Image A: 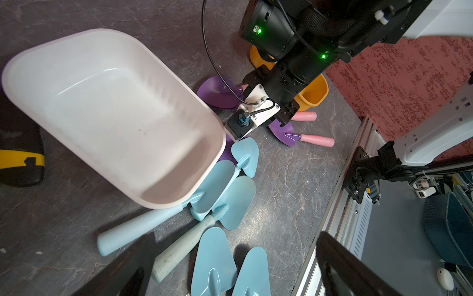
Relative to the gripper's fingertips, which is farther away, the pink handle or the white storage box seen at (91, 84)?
pink handle
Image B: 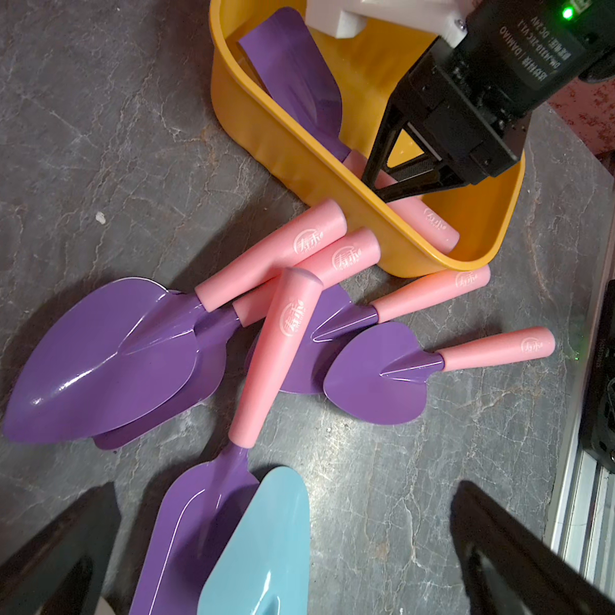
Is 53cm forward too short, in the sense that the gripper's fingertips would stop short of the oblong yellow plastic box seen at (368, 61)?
No
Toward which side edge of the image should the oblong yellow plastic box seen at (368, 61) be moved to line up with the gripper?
left
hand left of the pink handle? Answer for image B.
Yes
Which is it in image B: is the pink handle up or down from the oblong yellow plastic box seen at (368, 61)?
down
